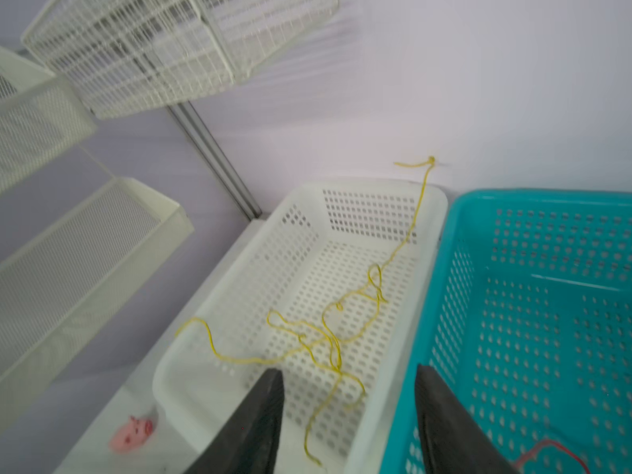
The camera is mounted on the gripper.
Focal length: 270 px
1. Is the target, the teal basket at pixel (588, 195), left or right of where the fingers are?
right
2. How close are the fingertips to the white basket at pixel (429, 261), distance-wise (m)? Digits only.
0.217
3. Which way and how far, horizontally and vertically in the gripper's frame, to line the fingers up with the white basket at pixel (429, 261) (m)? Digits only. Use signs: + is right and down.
(0.093, 0.074)
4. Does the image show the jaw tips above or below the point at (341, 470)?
above
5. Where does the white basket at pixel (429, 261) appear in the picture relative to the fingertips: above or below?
above
